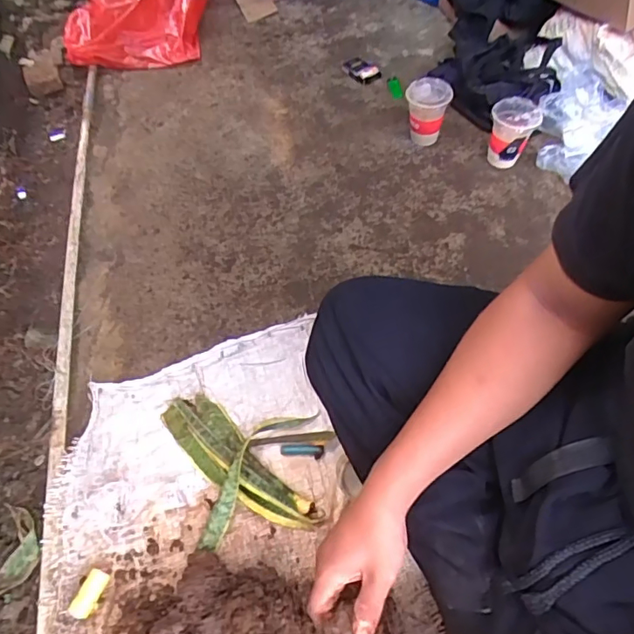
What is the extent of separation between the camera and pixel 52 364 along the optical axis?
85.3cm

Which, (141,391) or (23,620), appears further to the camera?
(141,391)

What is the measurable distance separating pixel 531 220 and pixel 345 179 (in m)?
0.379

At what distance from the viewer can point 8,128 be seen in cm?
117.1

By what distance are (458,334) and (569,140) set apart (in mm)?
782

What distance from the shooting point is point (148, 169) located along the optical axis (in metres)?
1.128

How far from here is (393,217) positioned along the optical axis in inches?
39.53

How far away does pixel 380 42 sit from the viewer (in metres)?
1.463

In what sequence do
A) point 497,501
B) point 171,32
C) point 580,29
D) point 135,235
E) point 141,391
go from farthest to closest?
point 171,32
point 580,29
point 135,235
point 141,391
point 497,501

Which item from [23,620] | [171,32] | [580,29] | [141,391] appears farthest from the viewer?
[171,32]

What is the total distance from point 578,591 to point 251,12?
168.9 centimetres

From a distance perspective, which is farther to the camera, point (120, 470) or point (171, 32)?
point (171, 32)

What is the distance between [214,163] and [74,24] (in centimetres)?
61.3

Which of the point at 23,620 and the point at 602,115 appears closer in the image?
the point at 23,620

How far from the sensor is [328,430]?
0.746 meters

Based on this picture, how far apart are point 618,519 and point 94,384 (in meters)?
0.727

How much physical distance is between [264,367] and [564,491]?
0.496 meters

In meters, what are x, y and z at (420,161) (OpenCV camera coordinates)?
(0.224, -0.338, 1.106)

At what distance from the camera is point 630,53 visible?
41.22 inches

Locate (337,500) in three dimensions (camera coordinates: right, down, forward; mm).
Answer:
(26, 236, 656)

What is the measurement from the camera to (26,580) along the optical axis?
0.669m

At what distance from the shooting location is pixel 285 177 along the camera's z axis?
108.5 centimetres

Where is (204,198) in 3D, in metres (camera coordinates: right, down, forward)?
(-0.234, -0.247, 1.065)
